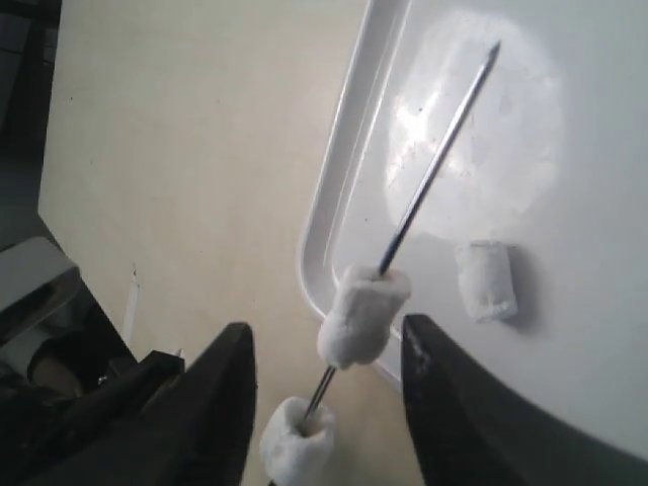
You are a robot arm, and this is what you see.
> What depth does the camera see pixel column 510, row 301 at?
0.181 metres
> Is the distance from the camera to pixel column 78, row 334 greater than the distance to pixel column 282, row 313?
yes
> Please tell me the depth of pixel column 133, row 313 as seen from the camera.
0.462 metres
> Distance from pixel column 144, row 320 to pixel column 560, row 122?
0.379 metres
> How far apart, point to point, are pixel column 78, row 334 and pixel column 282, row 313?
0.871 metres
